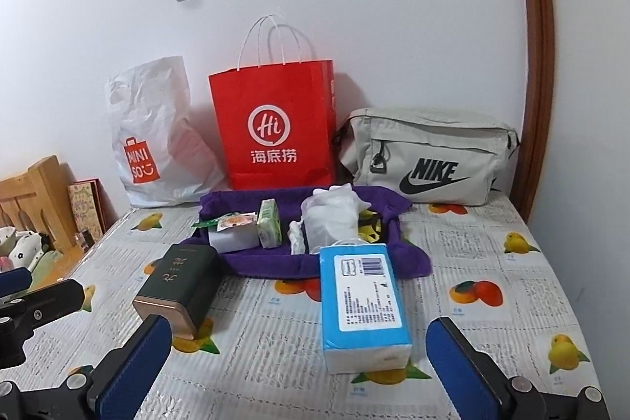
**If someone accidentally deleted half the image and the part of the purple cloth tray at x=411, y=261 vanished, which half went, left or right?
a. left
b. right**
b

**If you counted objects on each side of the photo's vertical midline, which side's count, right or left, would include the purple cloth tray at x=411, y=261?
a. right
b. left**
a

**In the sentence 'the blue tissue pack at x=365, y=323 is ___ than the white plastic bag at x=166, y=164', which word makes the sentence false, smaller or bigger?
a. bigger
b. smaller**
a

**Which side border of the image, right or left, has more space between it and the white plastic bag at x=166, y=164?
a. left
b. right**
b

